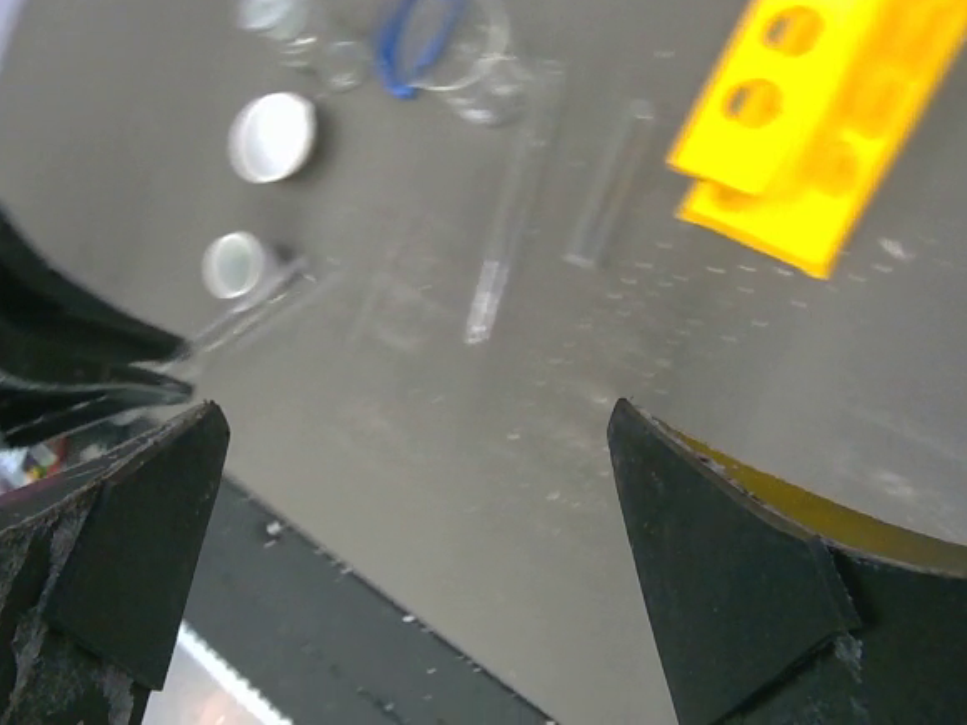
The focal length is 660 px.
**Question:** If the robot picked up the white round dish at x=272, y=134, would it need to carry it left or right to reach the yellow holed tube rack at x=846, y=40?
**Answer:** right

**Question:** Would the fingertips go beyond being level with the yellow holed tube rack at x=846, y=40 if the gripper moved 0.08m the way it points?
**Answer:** no

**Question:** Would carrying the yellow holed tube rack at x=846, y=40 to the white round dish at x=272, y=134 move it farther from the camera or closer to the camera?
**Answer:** farther

